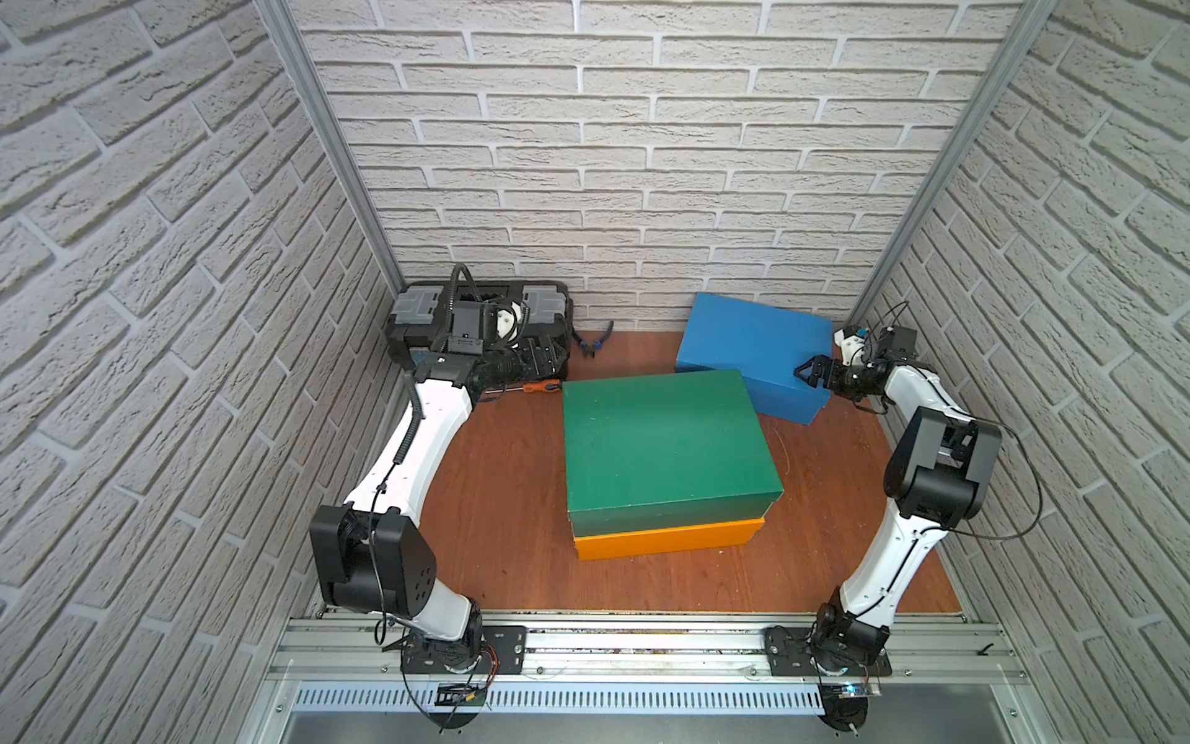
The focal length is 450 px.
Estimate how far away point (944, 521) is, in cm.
56.4
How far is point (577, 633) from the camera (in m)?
0.784
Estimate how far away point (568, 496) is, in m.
0.684
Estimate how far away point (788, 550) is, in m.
0.874
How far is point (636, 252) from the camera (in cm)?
108.6
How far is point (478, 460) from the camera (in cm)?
98.2
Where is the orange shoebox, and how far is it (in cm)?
(590, 546), 78.3 cm
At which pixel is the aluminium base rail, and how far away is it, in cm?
(622, 647), 77.2 cm
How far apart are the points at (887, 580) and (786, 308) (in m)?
0.736
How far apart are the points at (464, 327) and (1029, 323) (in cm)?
88.0
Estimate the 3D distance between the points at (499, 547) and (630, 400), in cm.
39.0
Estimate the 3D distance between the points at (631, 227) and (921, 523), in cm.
78.4
